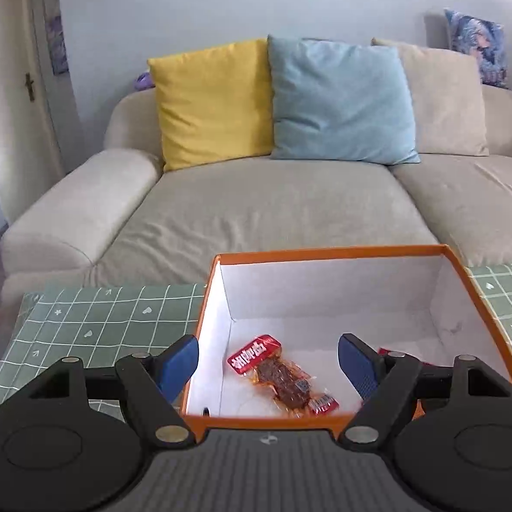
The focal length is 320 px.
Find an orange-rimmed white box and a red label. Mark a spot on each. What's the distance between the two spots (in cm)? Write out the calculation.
Orange-rimmed white box: at (409, 299), depth ≈ 42.1 cm
Red label: at (262, 346), depth ≈ 39.0 cm
Offset across the image ≈ 21.1 cm
Depth offset = 42.1 − 39.0 = 3.1 cm
Total distance = √(offset across the image² + depth offset²) = √(21.1² + 3.1²) = 21.3 cm
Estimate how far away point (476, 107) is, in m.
0.876
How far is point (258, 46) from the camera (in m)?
0.843
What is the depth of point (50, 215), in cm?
65.6
